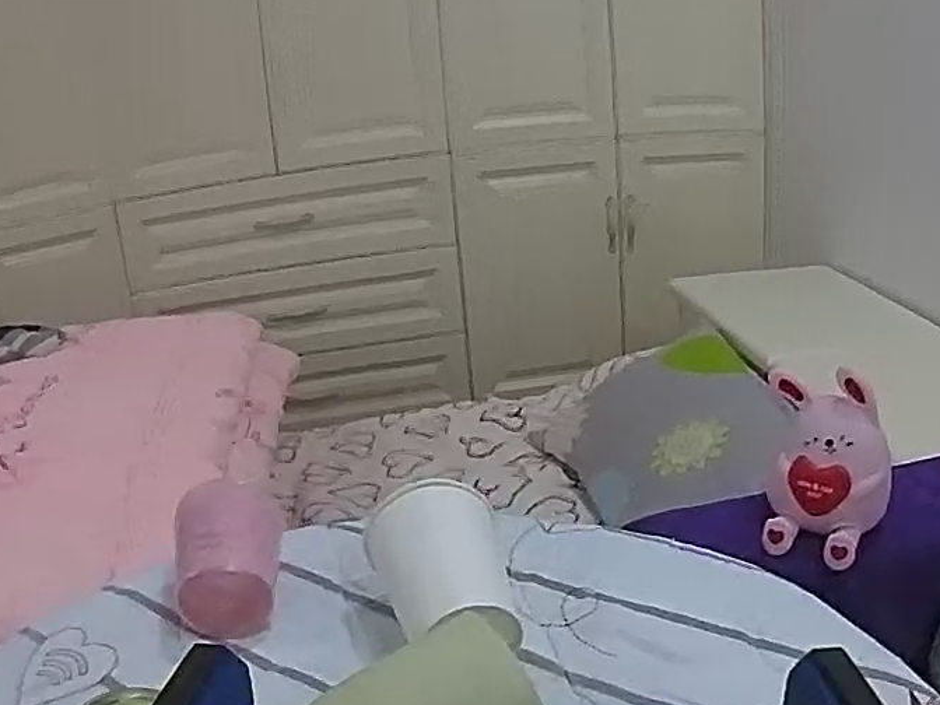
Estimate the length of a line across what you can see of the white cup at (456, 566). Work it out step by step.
Physical size ≈ 5.9 cm
Edge pixels: (383, 585), (500, 555)
Size in the image = √((500 - 383)² + (585 - 555)²) = 121 px
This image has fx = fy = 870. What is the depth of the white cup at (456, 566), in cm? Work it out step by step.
Depth = focal length · physical size / size in the image = 870 · 5.9 / 121 = 42.4 cm
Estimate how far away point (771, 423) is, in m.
1.197
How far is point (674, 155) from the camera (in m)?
2.006
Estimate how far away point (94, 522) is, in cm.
91.2
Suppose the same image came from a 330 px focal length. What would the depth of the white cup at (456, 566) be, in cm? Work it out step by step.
Depth = focal length · physical size / size in the image = 330 · 5.9 / 121 = 16.1 cm
